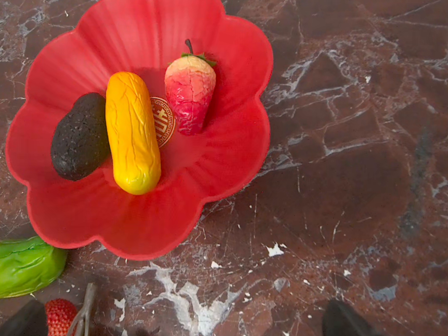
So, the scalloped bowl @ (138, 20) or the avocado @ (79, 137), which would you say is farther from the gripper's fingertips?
the scalloped bowl

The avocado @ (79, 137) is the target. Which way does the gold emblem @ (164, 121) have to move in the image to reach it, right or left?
left

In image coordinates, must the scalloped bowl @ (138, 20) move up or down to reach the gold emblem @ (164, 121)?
down

